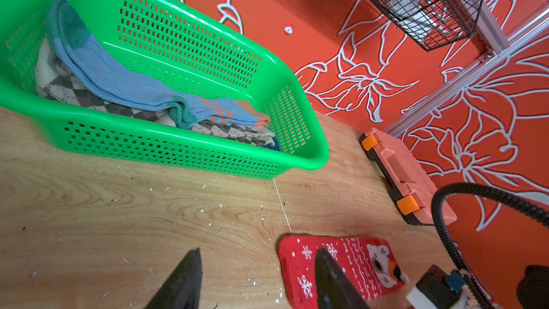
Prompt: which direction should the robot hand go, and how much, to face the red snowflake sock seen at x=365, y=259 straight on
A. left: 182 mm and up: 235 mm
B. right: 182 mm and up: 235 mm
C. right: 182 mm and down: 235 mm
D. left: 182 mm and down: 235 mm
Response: C

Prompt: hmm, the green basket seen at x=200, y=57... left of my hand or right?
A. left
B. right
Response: A

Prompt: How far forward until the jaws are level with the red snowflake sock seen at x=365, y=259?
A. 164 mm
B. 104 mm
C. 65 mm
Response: A

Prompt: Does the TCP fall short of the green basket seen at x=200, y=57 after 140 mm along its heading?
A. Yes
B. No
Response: A

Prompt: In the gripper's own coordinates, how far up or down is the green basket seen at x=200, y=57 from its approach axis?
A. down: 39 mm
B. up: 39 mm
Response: B

